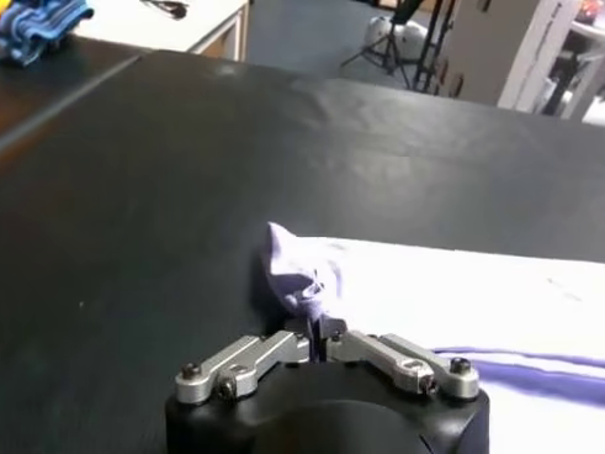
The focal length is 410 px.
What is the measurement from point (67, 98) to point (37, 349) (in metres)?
0.321

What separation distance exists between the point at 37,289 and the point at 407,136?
37.6 cm

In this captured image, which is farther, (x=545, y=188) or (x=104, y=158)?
(x=545, y=188)

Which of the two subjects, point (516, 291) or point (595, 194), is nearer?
point (516, 291)

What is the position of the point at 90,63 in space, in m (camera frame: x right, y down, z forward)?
(-0.267, -0.205, 0.502)

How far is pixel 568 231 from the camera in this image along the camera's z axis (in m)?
0.352

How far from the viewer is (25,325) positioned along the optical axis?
20.7 centimetres

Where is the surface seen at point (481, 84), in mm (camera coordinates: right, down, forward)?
(604, -480, 1369)

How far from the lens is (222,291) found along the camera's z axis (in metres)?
0.245

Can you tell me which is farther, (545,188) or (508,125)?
(508,125)

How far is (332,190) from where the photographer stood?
0.350 meters

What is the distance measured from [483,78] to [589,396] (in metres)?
1.335

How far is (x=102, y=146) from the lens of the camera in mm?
356

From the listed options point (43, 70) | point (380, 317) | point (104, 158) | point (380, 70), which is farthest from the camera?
point (380, 70)

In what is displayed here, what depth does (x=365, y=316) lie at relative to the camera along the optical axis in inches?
9.98

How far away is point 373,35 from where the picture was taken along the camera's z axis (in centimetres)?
361.3

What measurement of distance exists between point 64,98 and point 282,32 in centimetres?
375.6

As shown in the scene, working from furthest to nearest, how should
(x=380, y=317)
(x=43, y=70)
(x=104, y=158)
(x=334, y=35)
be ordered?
(x=334, y=35) > (x=43, y=70) > (x=104, y=158) > (x=380, y=317)

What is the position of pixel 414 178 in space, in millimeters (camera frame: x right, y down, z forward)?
(106, -46, 386)

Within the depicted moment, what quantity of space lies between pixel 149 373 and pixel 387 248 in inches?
6.85

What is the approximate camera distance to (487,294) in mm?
265

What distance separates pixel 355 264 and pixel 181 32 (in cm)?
58.2

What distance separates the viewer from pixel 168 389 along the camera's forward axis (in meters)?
0.192
